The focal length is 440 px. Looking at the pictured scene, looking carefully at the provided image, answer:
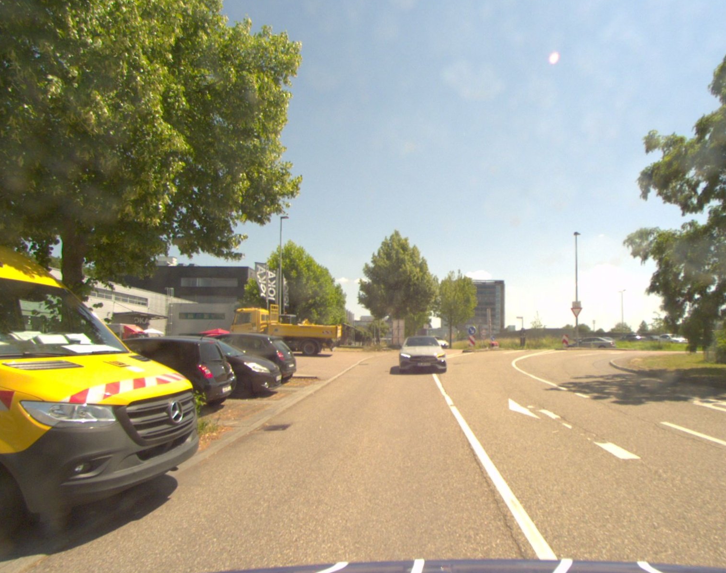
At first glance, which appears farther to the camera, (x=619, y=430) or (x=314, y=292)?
(x=314, y=292)

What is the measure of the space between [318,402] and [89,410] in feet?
24.6

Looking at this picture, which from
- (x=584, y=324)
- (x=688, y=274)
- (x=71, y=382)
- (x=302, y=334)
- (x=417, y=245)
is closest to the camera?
(x=71, y=382)

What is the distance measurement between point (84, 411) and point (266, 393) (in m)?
7.38

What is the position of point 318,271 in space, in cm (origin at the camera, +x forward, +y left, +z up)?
(4734, 444, 145)

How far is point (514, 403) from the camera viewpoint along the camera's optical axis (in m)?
9.99

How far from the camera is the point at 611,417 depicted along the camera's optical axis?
7.94 metres

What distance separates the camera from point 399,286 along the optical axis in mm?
37739

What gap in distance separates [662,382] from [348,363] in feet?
48.2

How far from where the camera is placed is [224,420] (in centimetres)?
877

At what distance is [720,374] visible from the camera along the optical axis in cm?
1249

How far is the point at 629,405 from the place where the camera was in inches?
361

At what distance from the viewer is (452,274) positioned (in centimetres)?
5418

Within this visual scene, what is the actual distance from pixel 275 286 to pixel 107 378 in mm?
38169

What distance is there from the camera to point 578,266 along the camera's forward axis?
1150 inches

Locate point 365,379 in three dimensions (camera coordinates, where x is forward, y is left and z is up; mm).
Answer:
(15604, -145, -3396)

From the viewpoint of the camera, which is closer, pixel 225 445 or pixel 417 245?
pixel 225 445

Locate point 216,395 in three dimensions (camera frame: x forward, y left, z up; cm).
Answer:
(866, 278, -214)

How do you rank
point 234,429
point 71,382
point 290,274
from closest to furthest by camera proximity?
point 71,382
point 234,429
point 290,274

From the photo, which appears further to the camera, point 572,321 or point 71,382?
point 572,321

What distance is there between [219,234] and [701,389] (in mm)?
11995

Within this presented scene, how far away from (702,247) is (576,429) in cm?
867

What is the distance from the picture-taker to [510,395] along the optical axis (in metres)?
11.1
